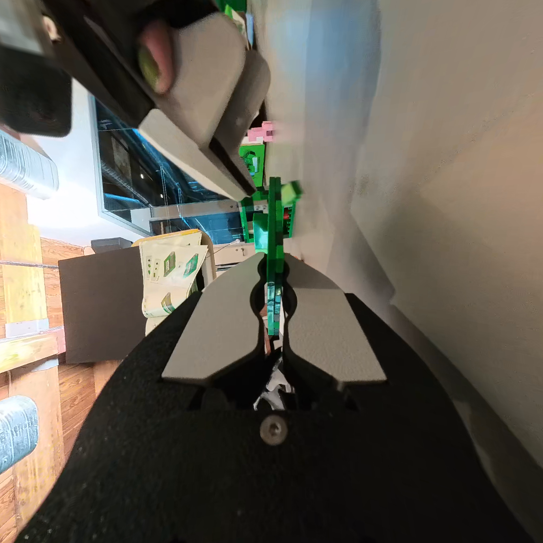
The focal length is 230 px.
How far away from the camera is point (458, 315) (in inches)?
2.73

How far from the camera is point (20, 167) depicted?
216.2 cm

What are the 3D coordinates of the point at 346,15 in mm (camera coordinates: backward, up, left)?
(-110, 124, -36)

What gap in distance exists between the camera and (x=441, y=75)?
0.214ft

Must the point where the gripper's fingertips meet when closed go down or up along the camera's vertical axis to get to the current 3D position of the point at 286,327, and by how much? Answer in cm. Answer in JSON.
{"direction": "down", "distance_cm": 2.9}

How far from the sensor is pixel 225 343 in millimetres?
73

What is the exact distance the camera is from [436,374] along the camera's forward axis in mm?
81

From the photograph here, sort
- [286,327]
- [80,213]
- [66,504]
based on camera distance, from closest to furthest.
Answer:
[66,504], [286,327], [80,213]

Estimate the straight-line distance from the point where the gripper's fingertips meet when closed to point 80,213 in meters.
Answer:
3.379

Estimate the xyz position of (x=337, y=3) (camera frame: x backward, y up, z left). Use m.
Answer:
(-0.118, 0.138, -0.034)

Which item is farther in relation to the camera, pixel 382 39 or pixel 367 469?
pixel 382 39

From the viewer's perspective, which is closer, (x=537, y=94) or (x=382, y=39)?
(x=537, y=94)

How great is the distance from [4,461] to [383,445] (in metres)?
2.702

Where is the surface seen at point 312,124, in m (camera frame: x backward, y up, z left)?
(-0.176, 0.113, -0.032)

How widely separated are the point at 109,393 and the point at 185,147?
0.335 ft

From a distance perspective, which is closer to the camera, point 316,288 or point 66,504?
point 66,504

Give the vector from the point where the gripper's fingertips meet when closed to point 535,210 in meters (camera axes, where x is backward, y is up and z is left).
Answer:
(0.096, 0.004, -0.055)

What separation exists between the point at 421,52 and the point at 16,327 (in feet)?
12.307

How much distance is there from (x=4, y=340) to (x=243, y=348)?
3.069 meters

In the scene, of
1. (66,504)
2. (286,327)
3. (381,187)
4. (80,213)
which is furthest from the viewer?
(80,213)

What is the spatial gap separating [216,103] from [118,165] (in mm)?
5084

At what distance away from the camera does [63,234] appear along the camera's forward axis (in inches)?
121.03

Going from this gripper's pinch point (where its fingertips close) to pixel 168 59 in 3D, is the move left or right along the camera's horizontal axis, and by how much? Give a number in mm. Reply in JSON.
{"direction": "left", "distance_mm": 43}

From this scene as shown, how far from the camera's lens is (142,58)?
92mm

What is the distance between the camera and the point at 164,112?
10.0 cm

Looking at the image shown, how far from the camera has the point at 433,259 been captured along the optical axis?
77 millimetres

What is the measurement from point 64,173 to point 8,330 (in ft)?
5.971
